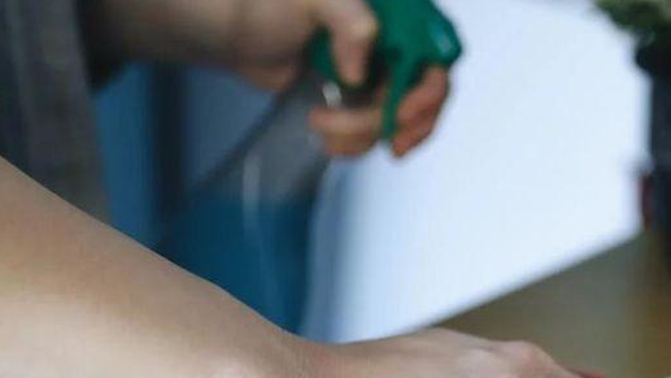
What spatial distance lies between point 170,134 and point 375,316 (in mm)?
480

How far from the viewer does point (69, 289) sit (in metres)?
0.55

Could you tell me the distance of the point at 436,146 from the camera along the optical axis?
203 cm

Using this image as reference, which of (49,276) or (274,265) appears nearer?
(49,276)

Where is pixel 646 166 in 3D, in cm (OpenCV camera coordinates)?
(27, -2, 121)

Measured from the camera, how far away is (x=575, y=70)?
1.88 meters

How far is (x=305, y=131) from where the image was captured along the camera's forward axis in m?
1.54

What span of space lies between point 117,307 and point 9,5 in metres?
0.42

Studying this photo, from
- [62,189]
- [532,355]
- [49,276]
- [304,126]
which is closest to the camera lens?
[49,276]

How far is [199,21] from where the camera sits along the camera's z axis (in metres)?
1.09

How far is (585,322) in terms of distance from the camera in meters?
0.95

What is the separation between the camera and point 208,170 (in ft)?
7.54

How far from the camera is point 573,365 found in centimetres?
86

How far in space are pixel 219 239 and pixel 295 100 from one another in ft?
1.60

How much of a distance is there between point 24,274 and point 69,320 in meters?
0.02

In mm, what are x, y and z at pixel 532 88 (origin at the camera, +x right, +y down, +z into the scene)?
(271, -137, 1926)

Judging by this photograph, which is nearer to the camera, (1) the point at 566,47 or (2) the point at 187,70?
(1) the point at 566,47

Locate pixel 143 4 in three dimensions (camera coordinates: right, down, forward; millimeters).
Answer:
(-146, -140, 1083)

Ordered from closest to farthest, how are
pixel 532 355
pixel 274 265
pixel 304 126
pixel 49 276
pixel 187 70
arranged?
pixel 49 276
pixel 532 355
pixel 304 126
pixel 274 265
pixel 187 70

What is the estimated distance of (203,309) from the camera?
22.9 inches

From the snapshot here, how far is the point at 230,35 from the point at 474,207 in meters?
0.99

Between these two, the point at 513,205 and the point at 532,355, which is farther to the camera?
the point at 513,205

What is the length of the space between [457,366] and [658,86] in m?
0.42
